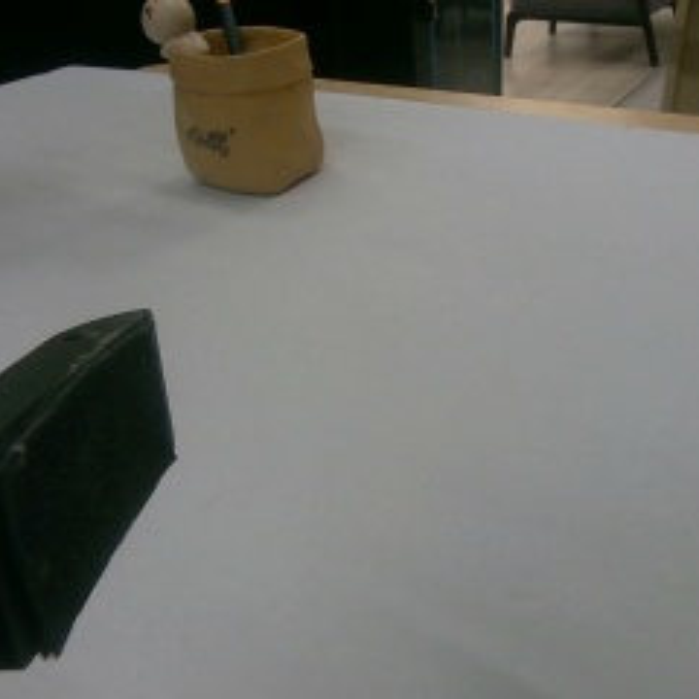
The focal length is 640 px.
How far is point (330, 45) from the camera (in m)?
1.460
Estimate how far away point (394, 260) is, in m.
0.298
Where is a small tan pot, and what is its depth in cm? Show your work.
Location: (246, 109)
Endpoints: (240, 53), (255, 192)
Size in the image = √((255 − 240)² + (192 − 53)²) = 140 px
Actual size ≈ 7.3 cm
Depth = focal length × actual size / size in the image = 640 × 7.3 / 140 = 33.4 cm
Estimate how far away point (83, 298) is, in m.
0.289
